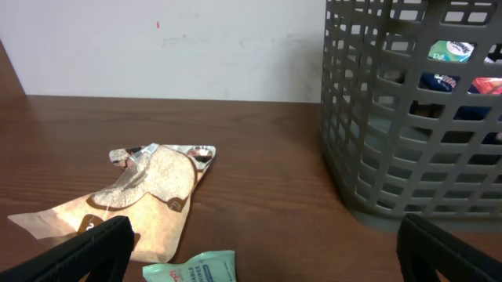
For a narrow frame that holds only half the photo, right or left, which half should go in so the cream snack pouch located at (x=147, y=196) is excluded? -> right
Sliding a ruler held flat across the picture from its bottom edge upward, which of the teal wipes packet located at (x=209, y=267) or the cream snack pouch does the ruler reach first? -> the teal wipes packet
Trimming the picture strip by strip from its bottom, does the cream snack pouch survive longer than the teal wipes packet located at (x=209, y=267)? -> yes
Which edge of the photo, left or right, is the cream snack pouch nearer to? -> left
